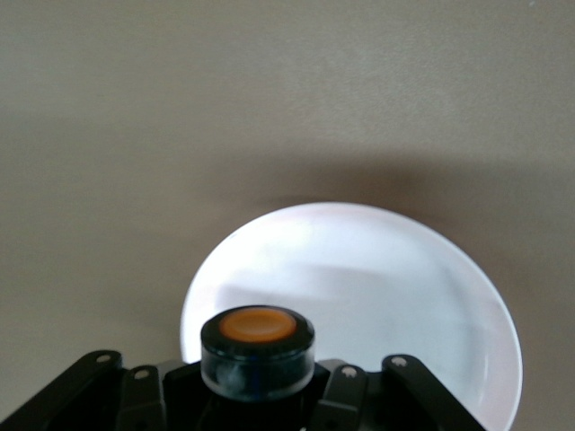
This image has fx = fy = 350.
Of the orange switch at (258, 347) and the plate at (359, 295), the one nearer the lens is the orange switch.
The orange switch at (258, 347) and the surface at (119, 168) sit about 165 mm from each other.
The distance from the camera to the surface at (403, 322) is 191 mm.
In camera coordinates, the surface at (516, 362) has a depth of 175 mm.
